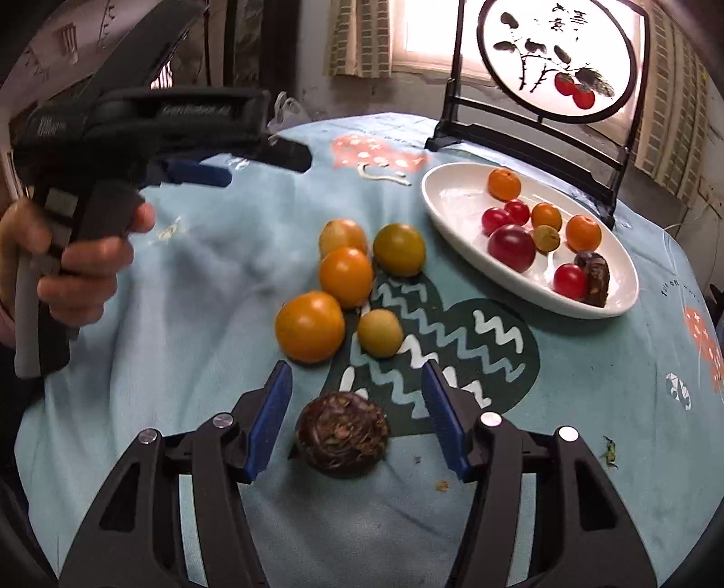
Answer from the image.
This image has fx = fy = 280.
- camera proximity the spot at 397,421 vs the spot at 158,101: spot at 158,101
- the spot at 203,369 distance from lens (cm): 14.5
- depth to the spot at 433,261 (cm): 21.6
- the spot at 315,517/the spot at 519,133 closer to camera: spot at 315,517
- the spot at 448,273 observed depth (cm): 20.7
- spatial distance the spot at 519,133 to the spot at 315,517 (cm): 119.1
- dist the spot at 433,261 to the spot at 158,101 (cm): 21.1
